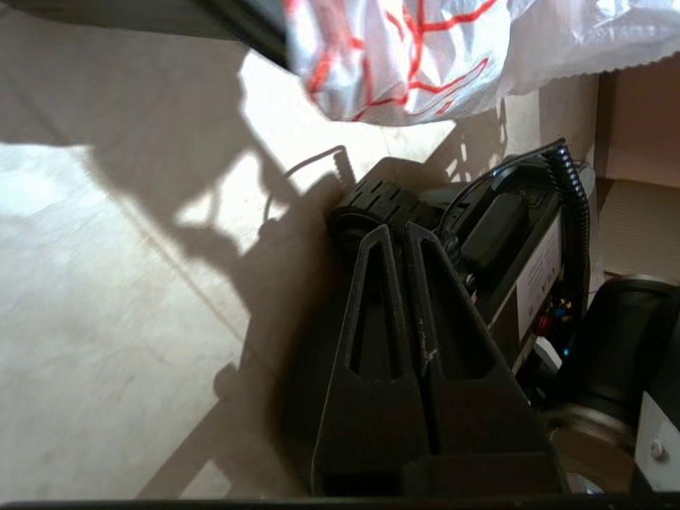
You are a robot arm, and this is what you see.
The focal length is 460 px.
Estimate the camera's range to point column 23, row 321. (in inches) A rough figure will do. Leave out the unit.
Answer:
14
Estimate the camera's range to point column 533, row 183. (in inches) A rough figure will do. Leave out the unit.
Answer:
17
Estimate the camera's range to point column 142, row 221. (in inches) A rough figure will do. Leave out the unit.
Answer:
16
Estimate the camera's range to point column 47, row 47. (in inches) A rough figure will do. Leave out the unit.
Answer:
13
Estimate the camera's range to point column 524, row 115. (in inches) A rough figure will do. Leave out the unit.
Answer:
34
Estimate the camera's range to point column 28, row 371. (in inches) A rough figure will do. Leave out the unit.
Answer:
14
